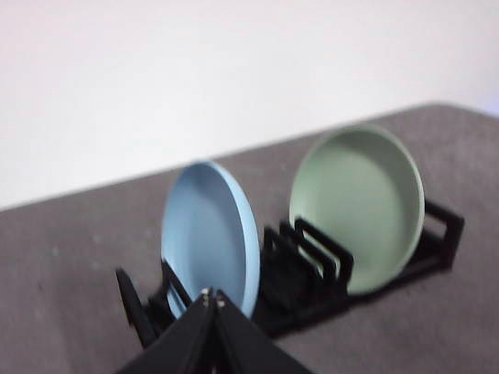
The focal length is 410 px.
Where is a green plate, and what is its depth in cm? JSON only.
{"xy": [357, 189], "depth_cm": 51.5}
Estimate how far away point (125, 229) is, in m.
0.669
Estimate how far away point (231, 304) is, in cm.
11.7
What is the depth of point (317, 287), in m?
0.448
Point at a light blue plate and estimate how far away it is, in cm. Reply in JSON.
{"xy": [209, 229], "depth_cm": 45.2}
